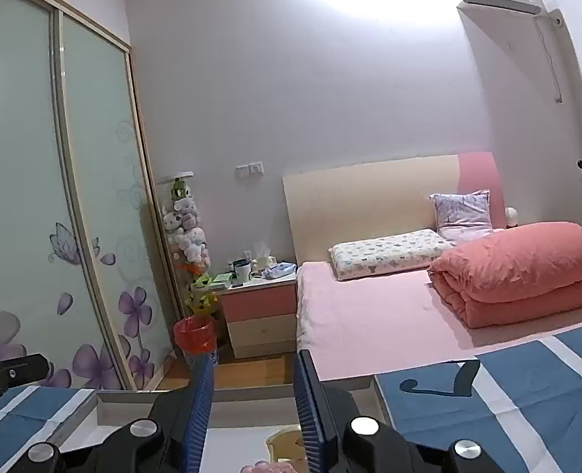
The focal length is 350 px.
Along the viewing direction, how far away is pixel [128, 42], in metres? Leave out the unit.
2.09
Tell me the distance from the viewpoint to pixel [498, 412]. I need it in metres. Leave out the unit.
0.25
Who's closer to the camera, pixel [315, 235] or pixel [378, 464]?
pixel [378, 464]
